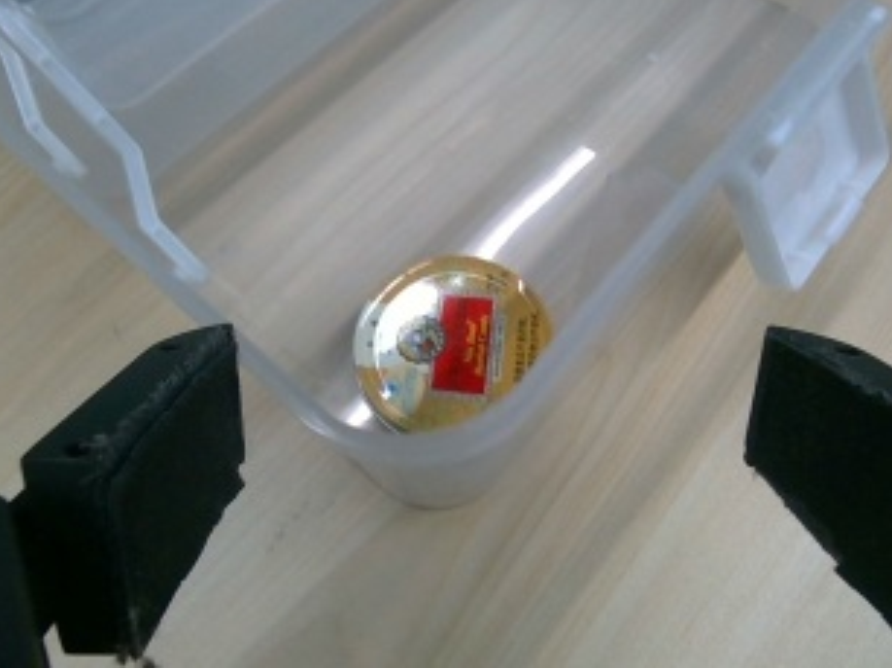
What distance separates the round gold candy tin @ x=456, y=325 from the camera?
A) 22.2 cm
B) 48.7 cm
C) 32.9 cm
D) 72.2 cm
A
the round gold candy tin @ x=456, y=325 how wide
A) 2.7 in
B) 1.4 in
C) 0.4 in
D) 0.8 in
A
